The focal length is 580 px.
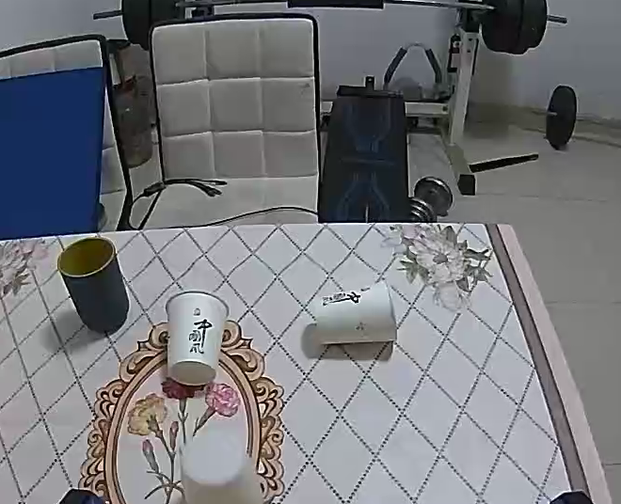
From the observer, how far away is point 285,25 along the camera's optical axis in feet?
4.231

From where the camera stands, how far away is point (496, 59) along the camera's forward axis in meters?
2.462

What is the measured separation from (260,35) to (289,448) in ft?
3.380

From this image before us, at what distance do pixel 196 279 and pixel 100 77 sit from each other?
76.6 cm

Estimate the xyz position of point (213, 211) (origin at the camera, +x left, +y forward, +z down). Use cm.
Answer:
(23.5, 139.3, -10.1)

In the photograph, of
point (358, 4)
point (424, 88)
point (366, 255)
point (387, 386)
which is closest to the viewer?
point (387, 386)

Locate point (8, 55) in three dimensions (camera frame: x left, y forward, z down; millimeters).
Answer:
(751, 1266, -520)

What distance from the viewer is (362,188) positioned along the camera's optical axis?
1.931 m

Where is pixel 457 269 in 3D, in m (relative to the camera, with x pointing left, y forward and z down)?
(-0.201, 0.779, 0.021)

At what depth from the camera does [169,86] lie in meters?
1.364

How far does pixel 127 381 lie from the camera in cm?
63.7

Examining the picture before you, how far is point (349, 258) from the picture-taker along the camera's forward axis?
2.609 feet

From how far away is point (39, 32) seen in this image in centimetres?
168.9

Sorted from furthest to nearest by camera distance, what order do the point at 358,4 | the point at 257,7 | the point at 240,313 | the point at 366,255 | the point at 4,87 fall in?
the point at 257,7, the point at 358,4, the point at 4,87, the point at 366,255, the point at 240,313

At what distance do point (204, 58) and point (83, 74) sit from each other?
293 millimetres

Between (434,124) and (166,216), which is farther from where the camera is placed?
(434,124)

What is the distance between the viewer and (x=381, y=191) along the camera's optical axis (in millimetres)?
1925

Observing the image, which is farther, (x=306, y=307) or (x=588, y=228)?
(x=588, y=228)

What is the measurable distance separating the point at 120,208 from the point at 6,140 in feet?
1.151

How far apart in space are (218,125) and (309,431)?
3.293ft

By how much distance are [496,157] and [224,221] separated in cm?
151.4

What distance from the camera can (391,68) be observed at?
7.912 feet

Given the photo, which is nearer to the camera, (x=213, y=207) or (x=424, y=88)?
(x=213, y=207)
